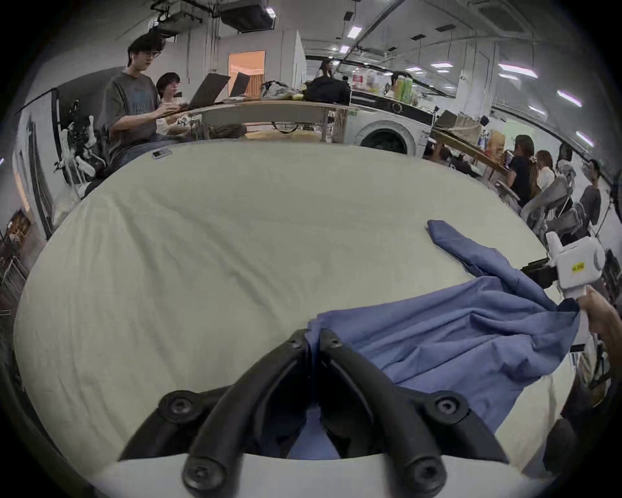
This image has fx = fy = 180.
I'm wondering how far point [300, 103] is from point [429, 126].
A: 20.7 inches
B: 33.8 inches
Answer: B
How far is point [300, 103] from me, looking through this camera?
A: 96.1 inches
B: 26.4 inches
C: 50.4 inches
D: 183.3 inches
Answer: B
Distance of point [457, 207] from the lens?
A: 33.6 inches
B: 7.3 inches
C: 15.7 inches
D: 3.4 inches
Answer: C
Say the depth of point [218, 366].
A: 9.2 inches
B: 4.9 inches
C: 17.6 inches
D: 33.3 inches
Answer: B
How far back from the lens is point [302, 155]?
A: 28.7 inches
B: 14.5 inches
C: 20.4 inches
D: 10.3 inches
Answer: C
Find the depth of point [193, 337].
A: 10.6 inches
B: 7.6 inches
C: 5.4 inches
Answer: C
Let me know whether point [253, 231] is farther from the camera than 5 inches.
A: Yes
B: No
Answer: A
